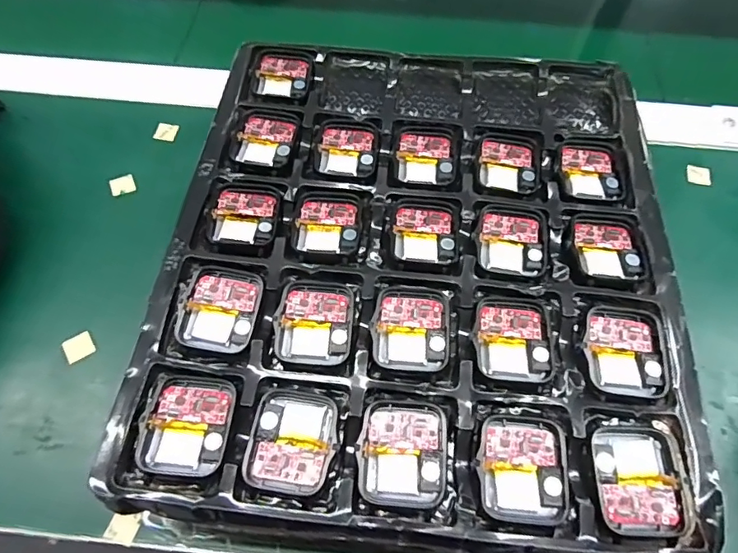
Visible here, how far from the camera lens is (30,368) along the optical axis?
29.4 centimetres

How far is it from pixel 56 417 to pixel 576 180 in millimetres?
333

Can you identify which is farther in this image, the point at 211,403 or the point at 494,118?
the point at 494,118

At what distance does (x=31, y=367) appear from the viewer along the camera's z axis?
0.295 m

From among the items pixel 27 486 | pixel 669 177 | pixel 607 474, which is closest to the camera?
pixel 607 474

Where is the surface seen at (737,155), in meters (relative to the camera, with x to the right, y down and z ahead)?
(0.277, -0.091, 0.359)

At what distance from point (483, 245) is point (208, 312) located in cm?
14.8

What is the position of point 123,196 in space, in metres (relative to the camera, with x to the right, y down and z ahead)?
(-0.174, -0.057, 0.346)

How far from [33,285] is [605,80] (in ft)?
1.290

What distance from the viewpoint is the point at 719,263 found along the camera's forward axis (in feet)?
1.039

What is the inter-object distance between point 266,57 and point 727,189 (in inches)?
13.31

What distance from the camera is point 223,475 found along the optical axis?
20.8cm

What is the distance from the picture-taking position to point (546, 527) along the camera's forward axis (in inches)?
8.04

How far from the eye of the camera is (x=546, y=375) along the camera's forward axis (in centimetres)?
22.9

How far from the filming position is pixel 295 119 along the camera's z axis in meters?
0.301

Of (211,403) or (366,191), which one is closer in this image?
(211,403)

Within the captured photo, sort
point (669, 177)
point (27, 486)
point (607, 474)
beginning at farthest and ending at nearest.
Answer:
point (669, 177) > point (27, 486) > point (607, 474)

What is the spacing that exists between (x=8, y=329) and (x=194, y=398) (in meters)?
0.161

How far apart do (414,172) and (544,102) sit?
4.21 inches

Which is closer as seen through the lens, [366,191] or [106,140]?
[366,191]

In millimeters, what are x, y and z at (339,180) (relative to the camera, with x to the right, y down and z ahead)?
(-17, -57, 286)

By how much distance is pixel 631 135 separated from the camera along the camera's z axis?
29.4cm

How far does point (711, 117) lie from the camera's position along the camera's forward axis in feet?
1.221
